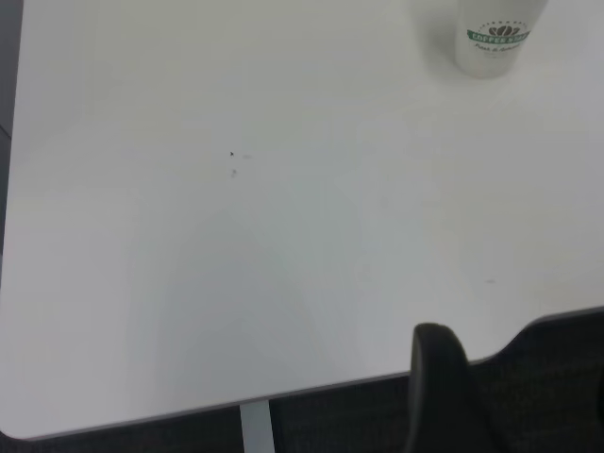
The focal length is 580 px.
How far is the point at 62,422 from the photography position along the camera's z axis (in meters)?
0.47

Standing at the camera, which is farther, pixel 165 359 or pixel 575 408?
pixel 575 408

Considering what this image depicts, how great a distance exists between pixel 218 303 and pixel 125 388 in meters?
0.10

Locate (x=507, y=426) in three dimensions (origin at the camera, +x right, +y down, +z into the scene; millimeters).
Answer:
(445, 432, 1306)

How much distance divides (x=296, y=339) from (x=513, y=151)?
10.69 inches

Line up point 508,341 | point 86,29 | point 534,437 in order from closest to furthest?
point 508,341
point 86,29
point 534,437

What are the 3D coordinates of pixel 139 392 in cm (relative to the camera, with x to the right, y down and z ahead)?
(-13.8, 12.9, 47.3)

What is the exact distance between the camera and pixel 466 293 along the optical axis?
0.49 m

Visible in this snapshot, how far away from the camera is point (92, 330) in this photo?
0.50 m

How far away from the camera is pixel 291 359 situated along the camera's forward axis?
477mm

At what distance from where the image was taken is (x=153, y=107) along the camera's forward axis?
1.968 ft

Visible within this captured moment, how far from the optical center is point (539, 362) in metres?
1.37

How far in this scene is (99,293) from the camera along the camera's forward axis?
513 millimetres

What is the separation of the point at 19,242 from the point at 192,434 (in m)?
0.93

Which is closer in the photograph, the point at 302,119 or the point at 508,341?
the point at 508,341

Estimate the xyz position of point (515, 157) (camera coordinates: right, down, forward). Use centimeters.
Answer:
(19.5, -7.2, 54.8)

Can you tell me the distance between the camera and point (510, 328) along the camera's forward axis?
0.48 m

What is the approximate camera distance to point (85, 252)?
53.2 centimetres

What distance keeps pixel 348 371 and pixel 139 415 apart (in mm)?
171

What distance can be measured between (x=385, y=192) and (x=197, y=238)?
17.9 centimetres

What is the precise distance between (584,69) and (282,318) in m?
0.39

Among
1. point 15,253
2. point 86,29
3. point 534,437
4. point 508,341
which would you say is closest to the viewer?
point 508,341

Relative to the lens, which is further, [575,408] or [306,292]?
[575,408]
